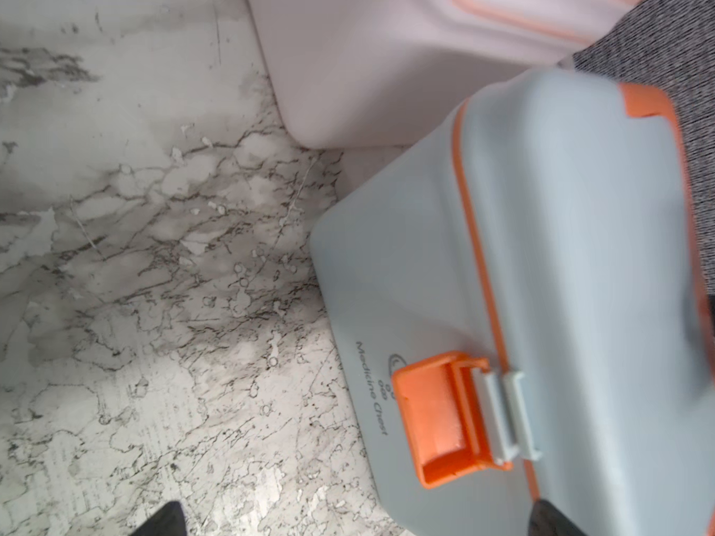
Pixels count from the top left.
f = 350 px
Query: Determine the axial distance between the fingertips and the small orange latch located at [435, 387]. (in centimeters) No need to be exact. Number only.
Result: 4
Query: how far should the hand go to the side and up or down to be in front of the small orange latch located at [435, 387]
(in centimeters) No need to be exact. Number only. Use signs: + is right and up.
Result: (3, 1)
